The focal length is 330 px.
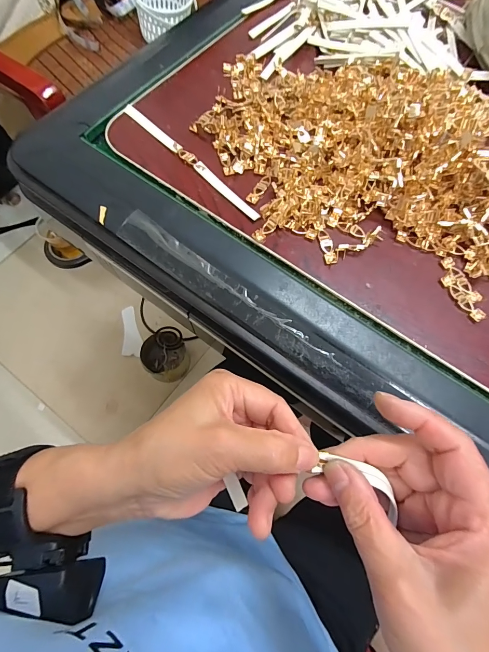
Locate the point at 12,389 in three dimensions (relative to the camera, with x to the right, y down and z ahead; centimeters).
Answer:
(-70.6, 19.3, 100.6)

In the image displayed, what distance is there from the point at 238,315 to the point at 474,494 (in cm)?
21.3

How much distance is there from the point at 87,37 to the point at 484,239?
97.6 centimetres

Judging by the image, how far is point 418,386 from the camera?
285mm

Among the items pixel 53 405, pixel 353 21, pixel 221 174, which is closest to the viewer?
pixel 221 174

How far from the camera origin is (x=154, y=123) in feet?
1.255

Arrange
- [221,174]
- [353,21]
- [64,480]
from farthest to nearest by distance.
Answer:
[353,21] → [221,174] → [64,480]

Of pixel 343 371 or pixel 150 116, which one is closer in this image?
pixel 343 371

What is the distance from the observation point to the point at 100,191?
346mm

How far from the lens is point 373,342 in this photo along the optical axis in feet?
0.978

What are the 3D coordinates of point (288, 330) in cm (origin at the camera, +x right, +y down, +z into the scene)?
(4.1, 0.4, 30.4)

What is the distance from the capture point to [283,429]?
0.207m

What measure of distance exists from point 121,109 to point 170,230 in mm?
184

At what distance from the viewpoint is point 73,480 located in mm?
183

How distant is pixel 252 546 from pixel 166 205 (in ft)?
1.254

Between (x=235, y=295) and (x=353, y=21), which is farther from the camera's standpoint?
(x=353, y=21)

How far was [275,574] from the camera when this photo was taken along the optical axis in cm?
32.0

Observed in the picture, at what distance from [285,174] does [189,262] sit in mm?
142

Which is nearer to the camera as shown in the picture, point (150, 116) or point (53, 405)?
point (150, 116)

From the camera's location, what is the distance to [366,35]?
419 mm

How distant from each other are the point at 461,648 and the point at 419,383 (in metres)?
0.179

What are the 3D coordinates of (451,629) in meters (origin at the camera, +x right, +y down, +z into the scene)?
(0.089, 0.131, 0.143)

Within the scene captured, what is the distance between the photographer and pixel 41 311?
1.054 metres
